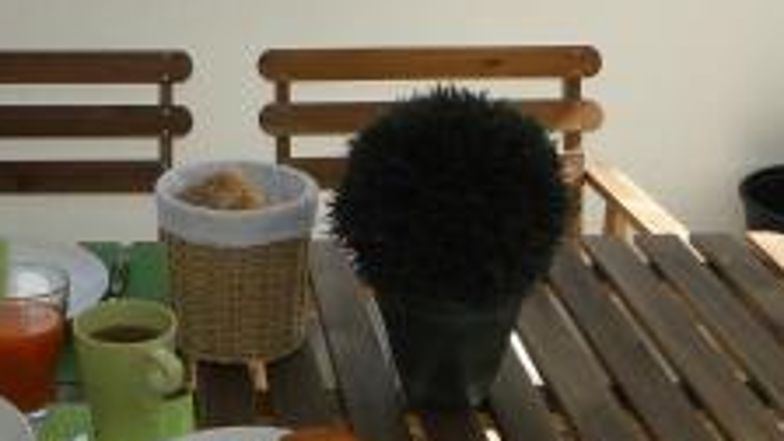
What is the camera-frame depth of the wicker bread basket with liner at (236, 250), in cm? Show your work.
Edge pixels: (236, 160), (236, 365)
Real size parallel to the image plane ≈ 18.8 cm
Size in the image = 365 - 160 = 205 px
Focal length ≈ 1360 px
Depth = focal length * real size / size in the image = 1360 * 18.8 / 205 = 124.7 cm
